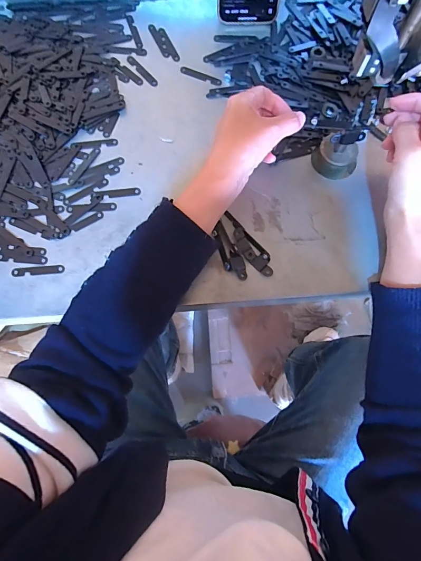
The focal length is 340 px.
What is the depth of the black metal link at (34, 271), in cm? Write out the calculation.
Edges: (11, 272), (64, 269)
Real span ≈ 5.5 cm
Span in pixels = √((64 − 11)² + (272 − 269)²) = 53 px
Distance from the camera = focal length × real span / span in pixels = 340 × 5.5 / 53 = 35.3 cm
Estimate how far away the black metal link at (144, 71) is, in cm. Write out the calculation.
Edges: (127, 56), (157, 86)
Real span ≈ 4.9 cm
Span in pixels = √((157 − 127)² + (86 − 56)²) = 42 px
Distance from the camera = focal length × real span / span in pixels = 340 × 4.9 / 42 = 39.7 cm
